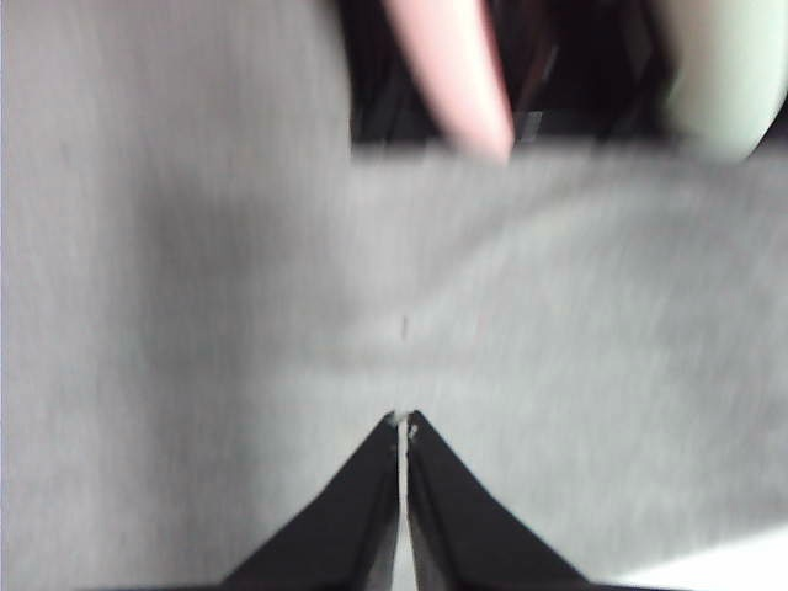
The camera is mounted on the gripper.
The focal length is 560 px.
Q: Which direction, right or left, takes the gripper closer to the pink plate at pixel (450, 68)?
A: right
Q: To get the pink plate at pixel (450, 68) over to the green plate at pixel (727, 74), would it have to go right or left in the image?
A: right
